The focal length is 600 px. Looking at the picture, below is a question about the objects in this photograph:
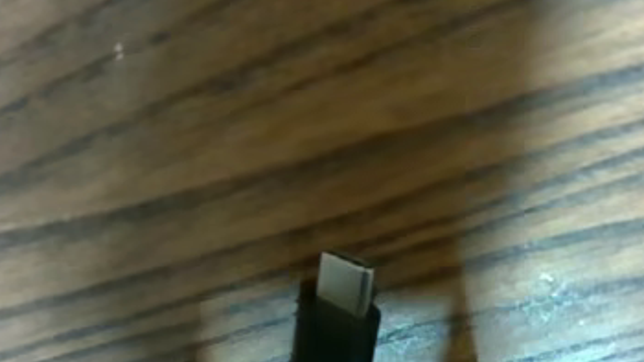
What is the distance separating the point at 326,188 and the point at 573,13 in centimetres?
4.0

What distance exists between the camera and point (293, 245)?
0.294 ft

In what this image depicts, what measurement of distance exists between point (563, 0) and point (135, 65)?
56 millimetres

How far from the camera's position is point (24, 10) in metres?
0.078

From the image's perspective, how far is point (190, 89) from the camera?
0.267 ft

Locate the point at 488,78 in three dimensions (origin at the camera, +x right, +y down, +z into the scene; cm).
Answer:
(2.2, -1.4, 7.9)

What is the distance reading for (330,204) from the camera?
3.42 inches

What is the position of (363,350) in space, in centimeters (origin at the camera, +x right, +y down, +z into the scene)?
(0.6, 2.6, 9.1)

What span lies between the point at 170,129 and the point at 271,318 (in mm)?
34

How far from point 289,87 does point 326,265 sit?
2.7 centimetres

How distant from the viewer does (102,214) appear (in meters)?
0.089

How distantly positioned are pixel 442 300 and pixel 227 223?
0.115ft

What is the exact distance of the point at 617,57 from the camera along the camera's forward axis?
7.7cm

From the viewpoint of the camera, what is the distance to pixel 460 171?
0.084m

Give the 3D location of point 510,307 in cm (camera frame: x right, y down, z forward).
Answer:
(3.0, 2.0, 9.2)

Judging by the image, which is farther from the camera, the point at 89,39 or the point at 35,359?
the point at 35,359

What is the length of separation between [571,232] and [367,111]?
0.036 meters

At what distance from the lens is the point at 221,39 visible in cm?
7.9

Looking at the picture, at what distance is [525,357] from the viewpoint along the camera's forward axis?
0.313 ft

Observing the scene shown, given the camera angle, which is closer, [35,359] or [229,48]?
[229,48]
